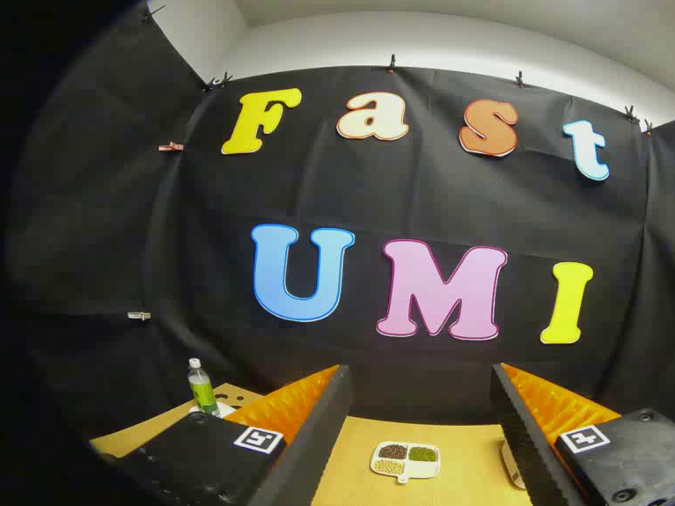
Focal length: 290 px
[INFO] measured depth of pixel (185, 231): 96.9 cm.
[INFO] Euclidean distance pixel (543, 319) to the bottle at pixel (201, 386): 99.6 cm.
